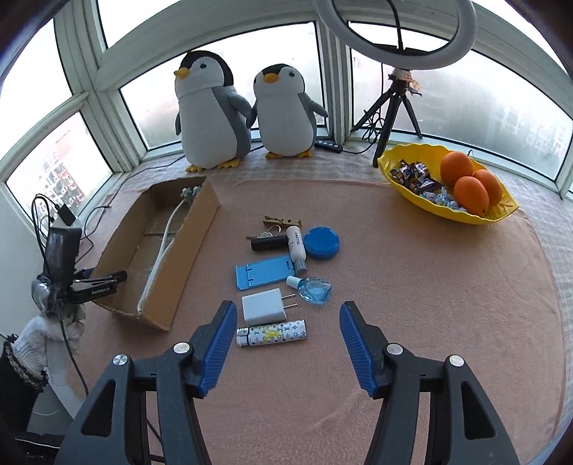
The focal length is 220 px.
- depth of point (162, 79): 417 millimeters
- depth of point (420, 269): 264 millimeters
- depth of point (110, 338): 257 millimeters
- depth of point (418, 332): 216 millimeters
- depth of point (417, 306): 235 millimeters
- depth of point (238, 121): 428 millimeters
